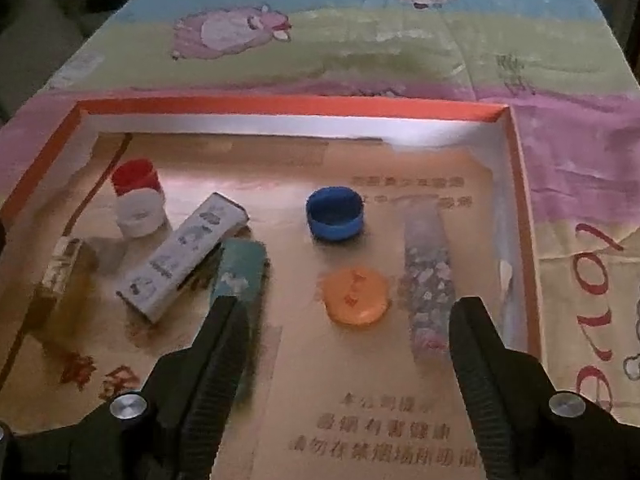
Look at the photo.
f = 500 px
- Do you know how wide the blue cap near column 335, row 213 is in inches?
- 1.2 inches
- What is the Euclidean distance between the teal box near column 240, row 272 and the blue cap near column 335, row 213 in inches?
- 2.3 inches
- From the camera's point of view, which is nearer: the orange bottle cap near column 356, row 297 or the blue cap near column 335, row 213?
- the orange bottle cap
